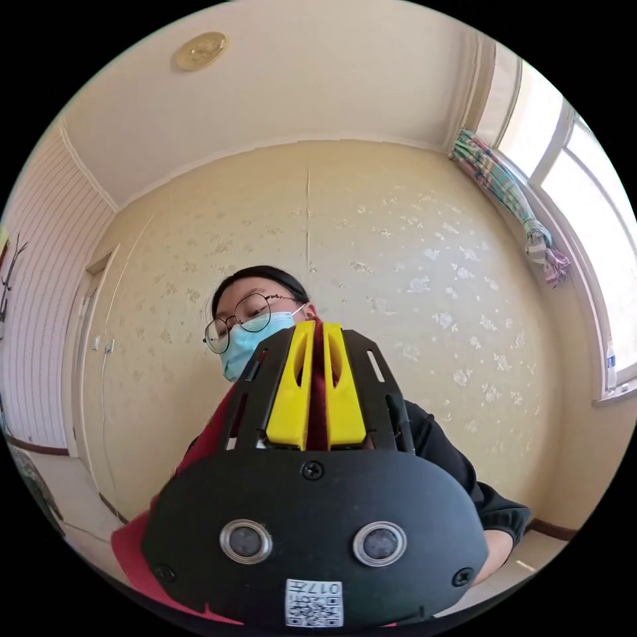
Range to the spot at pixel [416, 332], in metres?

0.666 metres.

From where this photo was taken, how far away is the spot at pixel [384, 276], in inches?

28.9 inches.

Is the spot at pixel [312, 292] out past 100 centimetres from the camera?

No.

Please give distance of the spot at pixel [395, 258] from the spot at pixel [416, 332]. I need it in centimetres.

33.6 centimetres.

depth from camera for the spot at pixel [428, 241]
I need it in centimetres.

78.1 centimetres.

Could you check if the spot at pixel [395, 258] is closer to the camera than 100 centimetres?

Yes.

